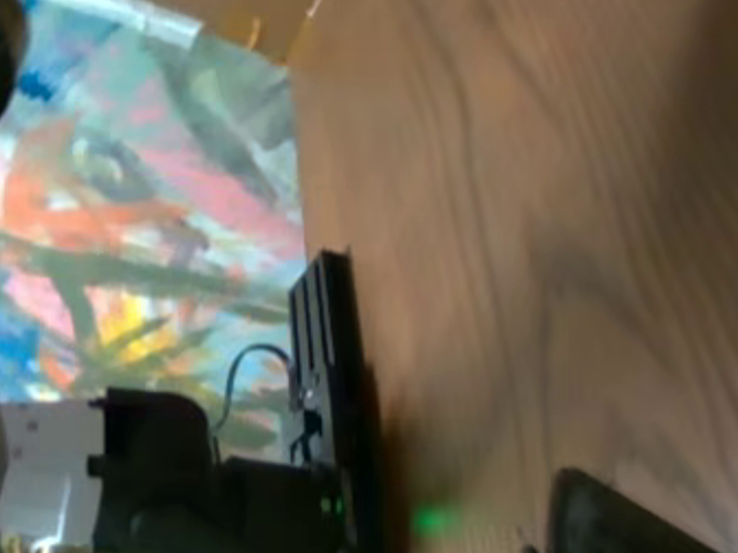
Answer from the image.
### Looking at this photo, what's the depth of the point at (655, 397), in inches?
It's about 11.6 in away.

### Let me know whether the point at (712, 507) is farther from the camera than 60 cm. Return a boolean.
False

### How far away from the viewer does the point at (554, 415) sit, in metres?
Its depth is about 0.336 m.

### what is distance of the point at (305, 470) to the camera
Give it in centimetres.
Somewhere near 43.2 cm.

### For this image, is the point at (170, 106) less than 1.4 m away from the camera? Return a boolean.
True

